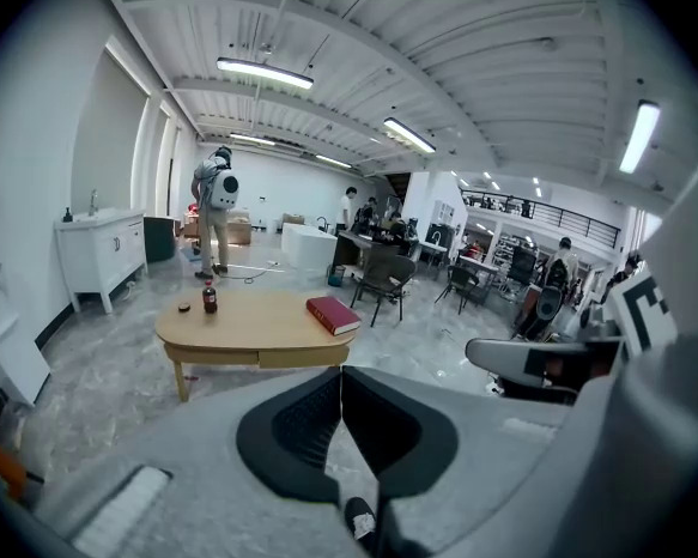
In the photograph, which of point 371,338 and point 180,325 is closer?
point 180,325

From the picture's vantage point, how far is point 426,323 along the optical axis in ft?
6.86

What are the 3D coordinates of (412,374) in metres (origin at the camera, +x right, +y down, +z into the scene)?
(0.497, 0.741, 1.278)

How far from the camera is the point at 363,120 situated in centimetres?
289.1

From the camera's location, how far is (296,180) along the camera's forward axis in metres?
5.11

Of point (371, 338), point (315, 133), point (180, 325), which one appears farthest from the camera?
point (315, 133)

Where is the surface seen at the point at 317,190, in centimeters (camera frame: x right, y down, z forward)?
(-100.1, -287.4, 549.5)

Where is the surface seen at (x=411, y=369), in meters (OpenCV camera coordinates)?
(0.502, 0.725, 1.328)

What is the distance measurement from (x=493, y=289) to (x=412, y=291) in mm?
2014

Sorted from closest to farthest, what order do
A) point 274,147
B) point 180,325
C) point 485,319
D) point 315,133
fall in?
point 180,325 < point 485,319 < point 315,133 < point 274,147

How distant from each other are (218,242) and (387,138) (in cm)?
394.0

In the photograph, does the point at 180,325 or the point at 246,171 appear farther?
the point at 246,171

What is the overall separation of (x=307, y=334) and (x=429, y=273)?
412.4 cm

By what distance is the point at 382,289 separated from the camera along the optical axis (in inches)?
68.73

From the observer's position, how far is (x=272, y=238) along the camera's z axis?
467.0 cm

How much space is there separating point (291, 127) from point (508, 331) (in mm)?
6223

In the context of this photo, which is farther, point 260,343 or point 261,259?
point 261,259

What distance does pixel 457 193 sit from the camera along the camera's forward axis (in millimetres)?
4934

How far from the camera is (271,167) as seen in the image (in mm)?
4679

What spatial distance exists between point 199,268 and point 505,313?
523.3cm

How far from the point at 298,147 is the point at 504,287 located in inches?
259.38

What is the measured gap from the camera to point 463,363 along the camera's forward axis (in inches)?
58.65

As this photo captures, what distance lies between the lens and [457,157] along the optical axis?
327.2 centimetres
